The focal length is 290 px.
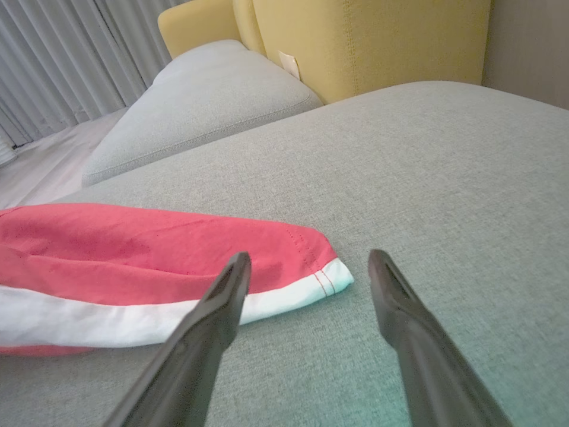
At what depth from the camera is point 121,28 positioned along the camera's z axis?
122.55 inches

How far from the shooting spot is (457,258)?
0.158 m

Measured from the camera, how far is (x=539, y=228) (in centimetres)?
16.0

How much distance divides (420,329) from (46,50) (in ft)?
13.644

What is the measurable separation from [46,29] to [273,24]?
317.0 centimetres

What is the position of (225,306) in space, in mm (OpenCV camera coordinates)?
(-17, 27, 83)

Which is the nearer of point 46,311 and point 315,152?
point 46,311

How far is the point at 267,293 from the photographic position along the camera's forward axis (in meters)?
0.162

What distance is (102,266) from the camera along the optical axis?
0.178 m

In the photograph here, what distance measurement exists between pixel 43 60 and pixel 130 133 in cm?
344.8

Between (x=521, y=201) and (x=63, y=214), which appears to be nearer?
(x=521, y=201)

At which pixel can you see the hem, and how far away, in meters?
[334,278], 0.155 meters

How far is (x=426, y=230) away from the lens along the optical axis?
178mm

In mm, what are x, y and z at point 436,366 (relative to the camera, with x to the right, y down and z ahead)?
(34, 34, 60)

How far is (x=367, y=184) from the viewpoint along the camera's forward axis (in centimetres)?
22.7

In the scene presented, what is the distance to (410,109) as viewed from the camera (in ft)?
1.099

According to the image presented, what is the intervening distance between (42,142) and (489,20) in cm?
388.7

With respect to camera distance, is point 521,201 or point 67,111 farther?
point 67,111
